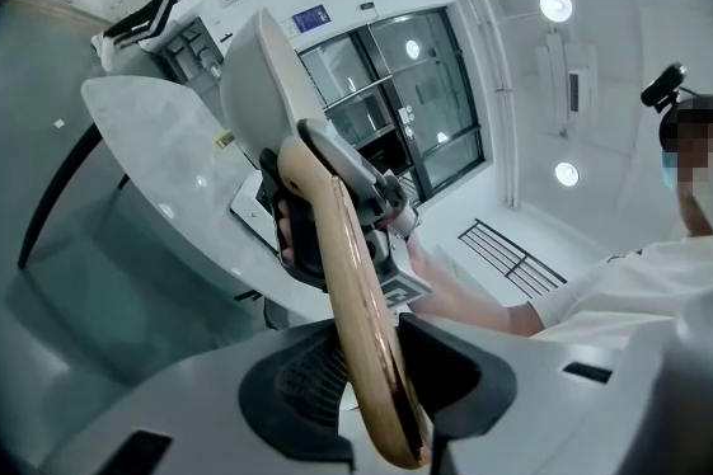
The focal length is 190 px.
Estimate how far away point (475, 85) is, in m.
3.156
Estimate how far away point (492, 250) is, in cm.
389.9
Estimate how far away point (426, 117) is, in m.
3.409
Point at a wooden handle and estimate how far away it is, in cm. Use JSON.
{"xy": [384, 391], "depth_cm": 7.1}
